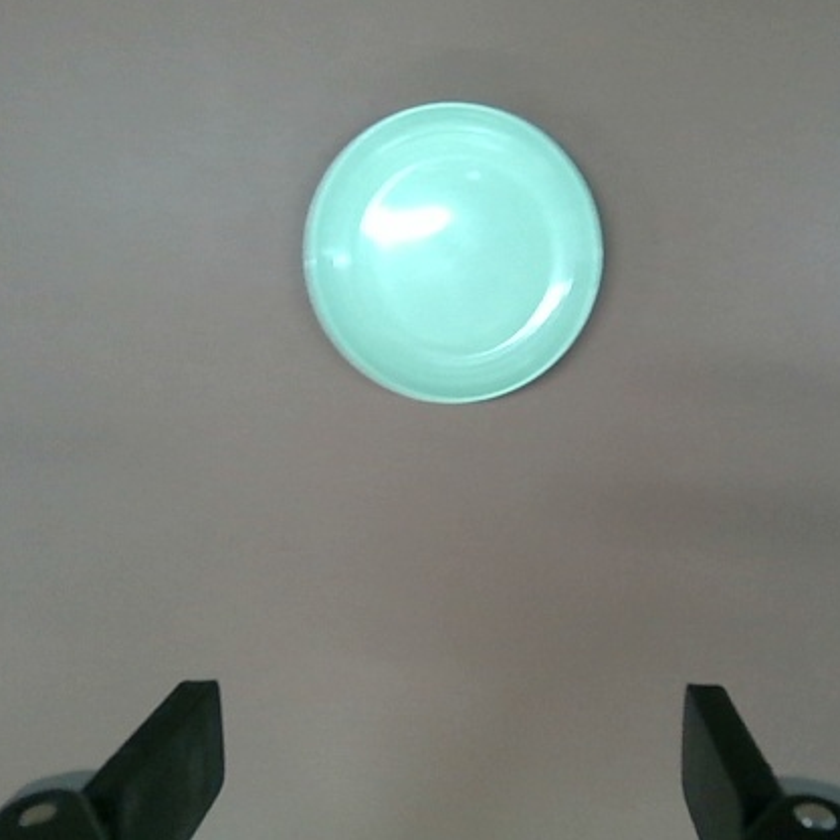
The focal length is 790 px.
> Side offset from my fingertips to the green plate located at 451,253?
0.026m left.
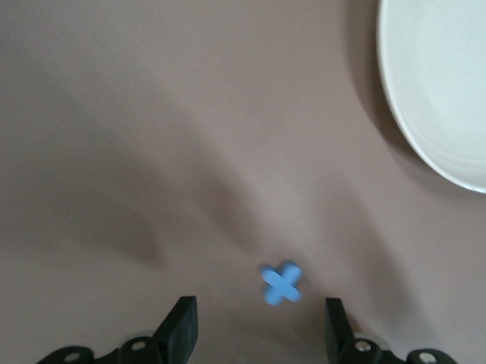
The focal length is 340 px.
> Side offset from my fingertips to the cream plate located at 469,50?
0.135m right.
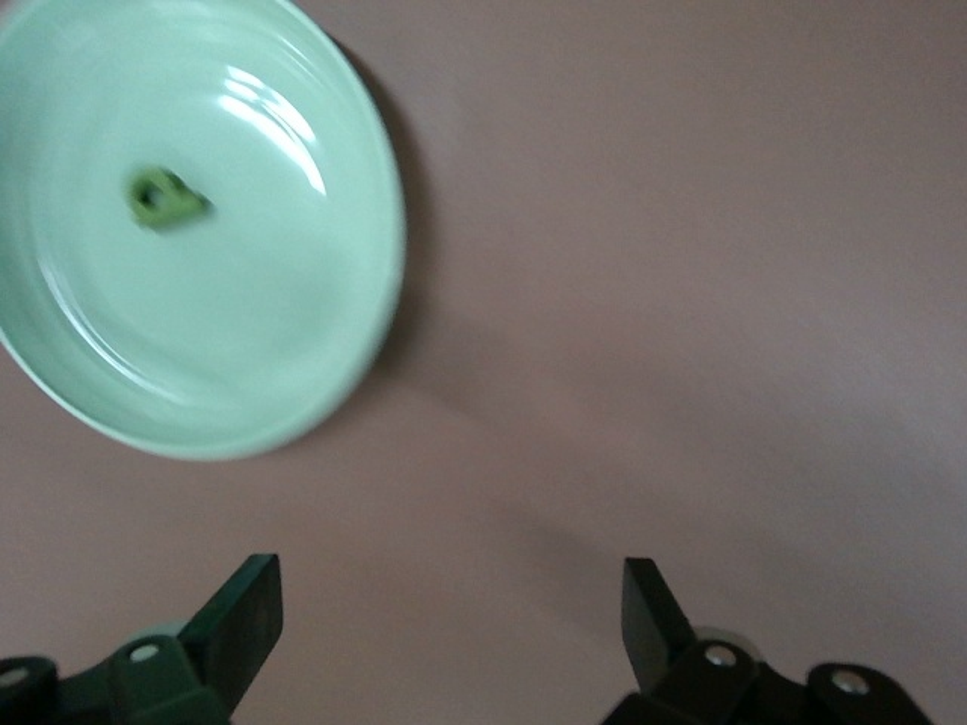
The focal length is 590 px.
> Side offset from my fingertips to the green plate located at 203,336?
0.120m left.
